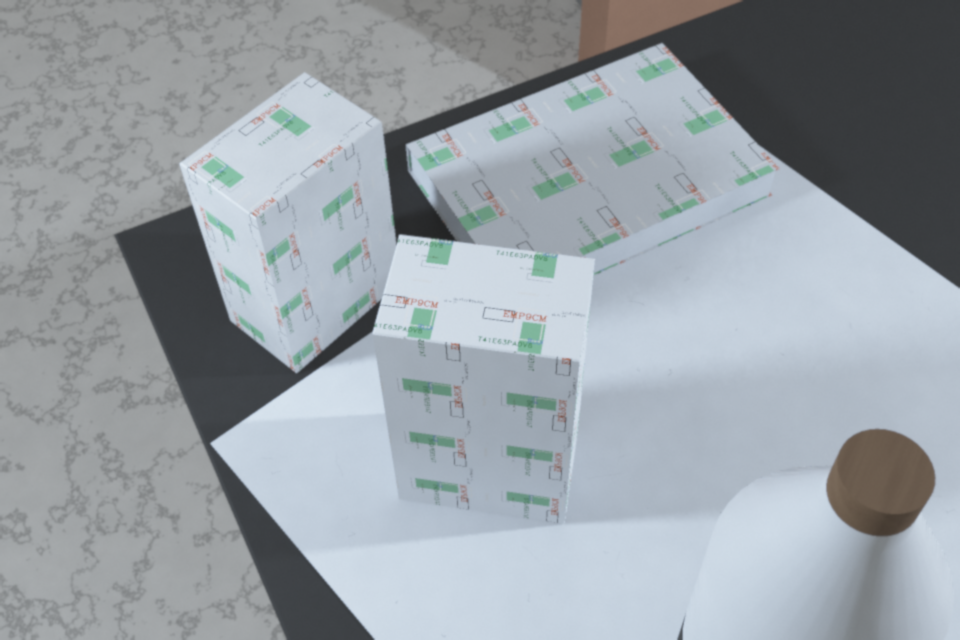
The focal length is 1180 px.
For this image, determine the depth of the box @ 296,217. [mm] Reply in plain English.
668 millimeters.

How far away does the book @ 594,165 sit from the point where this was shot in mm? Reply in plain English.
826 millimeters from the camera.

What's the distance to the surface at 363,103 from the camera position in mm? Reply in plain English.
About 2247 millimeters.

